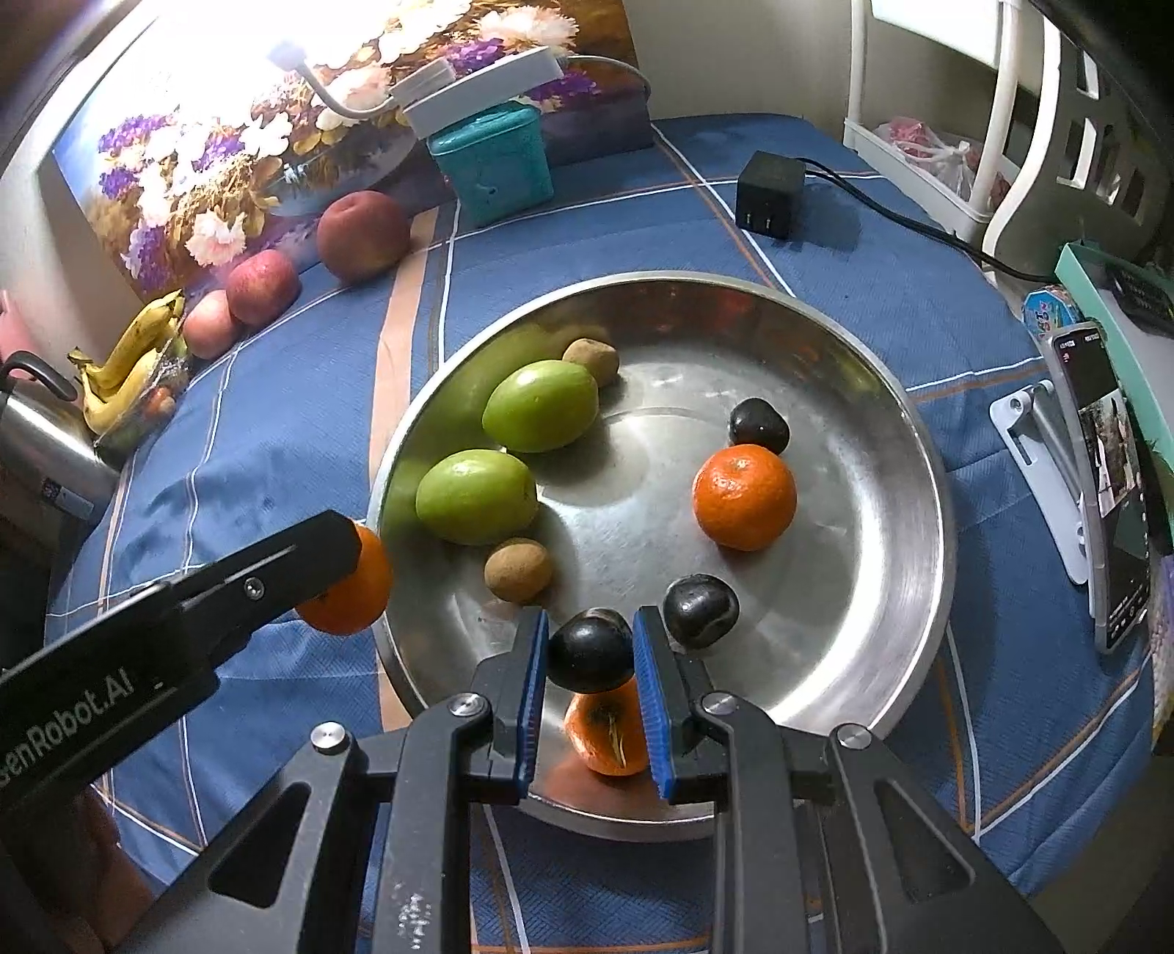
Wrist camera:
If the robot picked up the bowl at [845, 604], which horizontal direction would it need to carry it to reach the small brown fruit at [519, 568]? left
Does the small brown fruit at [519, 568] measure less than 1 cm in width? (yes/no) No.
